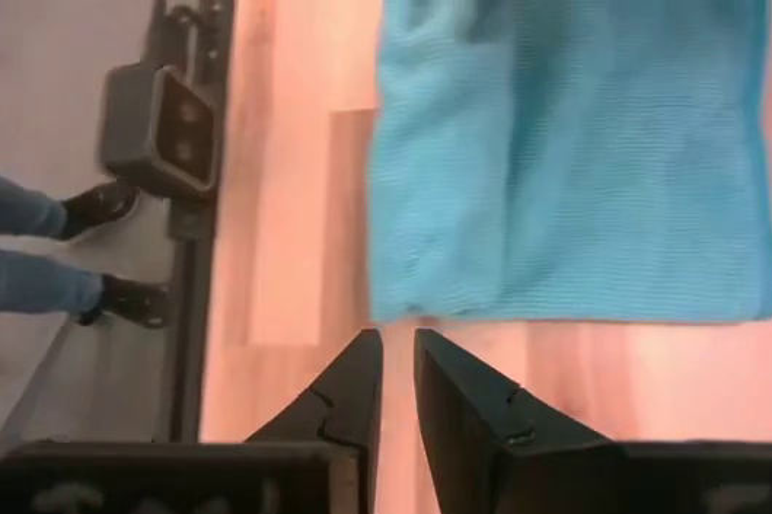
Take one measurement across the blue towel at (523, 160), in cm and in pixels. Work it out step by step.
Real span ≈ 15.2 cm
Endpoints: (369, 160), (766, 160)
Span in pixels = 766 − 369 = 397 px
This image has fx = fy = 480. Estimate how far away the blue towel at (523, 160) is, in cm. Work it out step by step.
Depth = focal length × real span ÷ span in pixels = 480 × 15.2 ÷ 397 = 18.4 cm
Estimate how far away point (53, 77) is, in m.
1.162
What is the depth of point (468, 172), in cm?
18.5
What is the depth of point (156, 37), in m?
0.207
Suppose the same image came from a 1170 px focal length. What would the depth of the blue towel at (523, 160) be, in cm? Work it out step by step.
Depth = focal length × real span ÷ span in pixels = 1170 × 15.2 ÷ 397 = 44.8 cm
